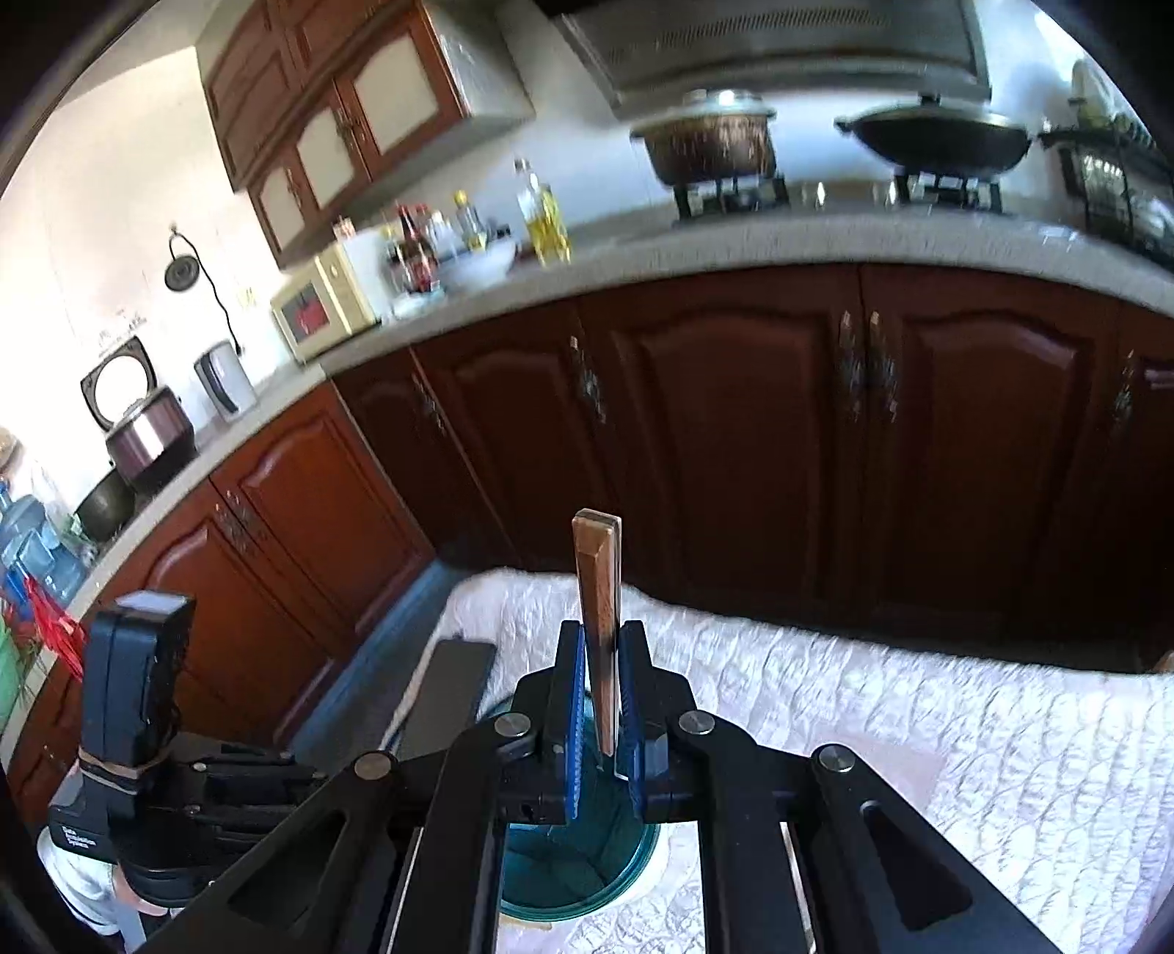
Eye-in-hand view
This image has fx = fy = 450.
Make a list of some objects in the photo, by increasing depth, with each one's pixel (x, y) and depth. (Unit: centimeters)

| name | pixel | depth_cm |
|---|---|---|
| teal plastic bucket | [576, 869] | 17.6 |
| black rectangular object | [454, 682] | 39.9 |
| electric kettle | [219, 370] | 86.8 |
| cooking oil bottle | [546, 227] | 86.9 |
| cooking oil bottle | [473, 232] | 96.7 |
| cream microwave oven | [347, 289] | 101.9 |

